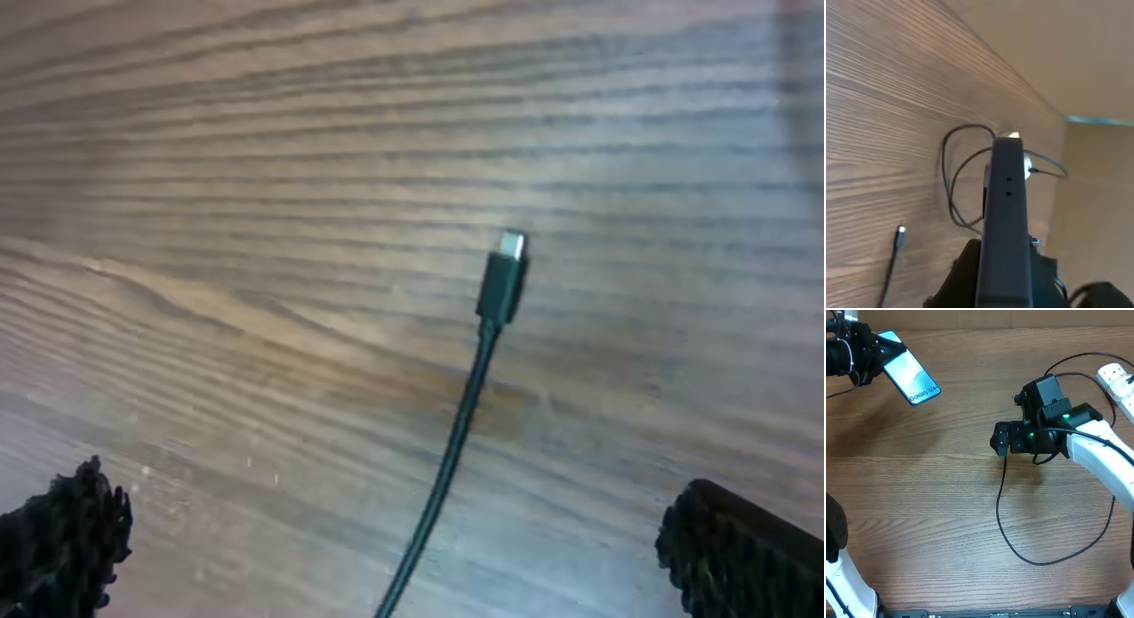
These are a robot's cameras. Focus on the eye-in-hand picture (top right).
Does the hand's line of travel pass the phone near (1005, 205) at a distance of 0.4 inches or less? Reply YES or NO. NO
